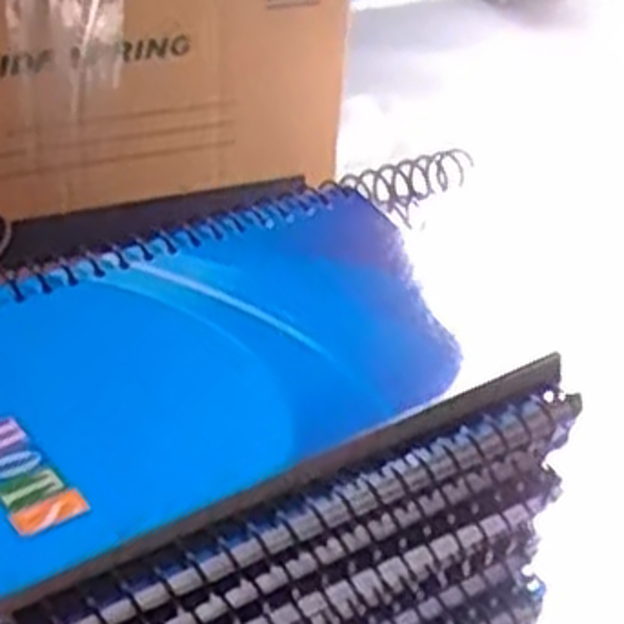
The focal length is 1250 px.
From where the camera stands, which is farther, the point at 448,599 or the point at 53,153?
the point at 53,153

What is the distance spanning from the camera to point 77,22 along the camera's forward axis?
1.836 feet

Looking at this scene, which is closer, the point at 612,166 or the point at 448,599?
the point at 448,599

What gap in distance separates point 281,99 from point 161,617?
42.5cm

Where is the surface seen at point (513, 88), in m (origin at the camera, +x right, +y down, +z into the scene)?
(0.139, -0.153, 0.843)

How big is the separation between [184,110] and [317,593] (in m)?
0.387

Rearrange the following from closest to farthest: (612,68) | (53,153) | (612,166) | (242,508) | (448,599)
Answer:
(242,508), (448,599), (53,153), (612,166), (612,68)

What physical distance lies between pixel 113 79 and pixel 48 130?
0.127ft

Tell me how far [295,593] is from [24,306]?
87mm

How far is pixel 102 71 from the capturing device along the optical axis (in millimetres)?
576

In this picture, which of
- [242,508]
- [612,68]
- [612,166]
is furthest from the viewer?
[612,68]

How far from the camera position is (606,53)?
3.066 feet

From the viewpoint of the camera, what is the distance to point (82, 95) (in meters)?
0.578

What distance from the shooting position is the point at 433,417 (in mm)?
258

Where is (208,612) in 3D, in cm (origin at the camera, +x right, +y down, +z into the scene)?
(-1.9, 5.6, 23.9)

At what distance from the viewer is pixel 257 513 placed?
240 mm

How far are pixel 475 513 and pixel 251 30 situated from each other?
1.235 feet

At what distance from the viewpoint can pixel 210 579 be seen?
0.762ft

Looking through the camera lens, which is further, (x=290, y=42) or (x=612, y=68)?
(x=612, y=68)

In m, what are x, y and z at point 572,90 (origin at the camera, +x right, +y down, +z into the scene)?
(0.183, -0.156, 0.864)

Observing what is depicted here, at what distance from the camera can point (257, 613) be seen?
0.248 meters

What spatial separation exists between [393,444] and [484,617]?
2.48 inches

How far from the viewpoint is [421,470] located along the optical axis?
0.255 metres
